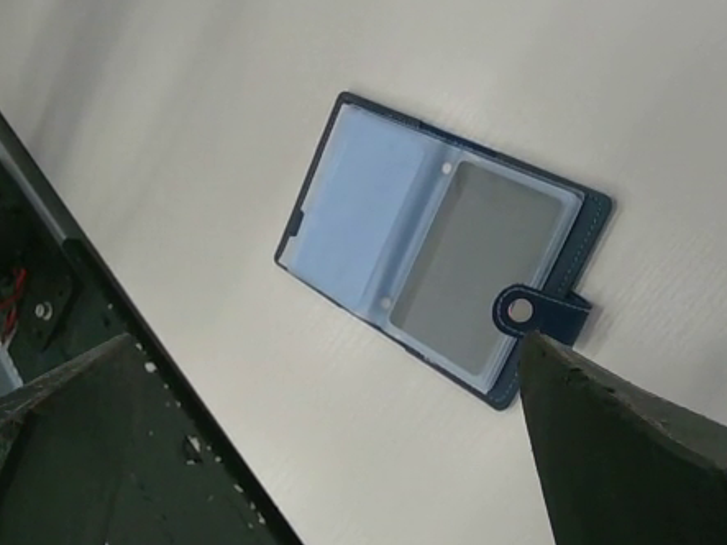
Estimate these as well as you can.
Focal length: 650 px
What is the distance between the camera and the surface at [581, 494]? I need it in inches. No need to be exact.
About 4 inches
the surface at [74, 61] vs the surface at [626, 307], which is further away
The surface at [74, 61]
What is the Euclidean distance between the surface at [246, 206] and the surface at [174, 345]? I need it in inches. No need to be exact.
About 4 inches
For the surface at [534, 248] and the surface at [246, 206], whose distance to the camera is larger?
The surface at [246, 206]
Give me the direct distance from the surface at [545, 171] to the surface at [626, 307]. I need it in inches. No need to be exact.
About 3 inches
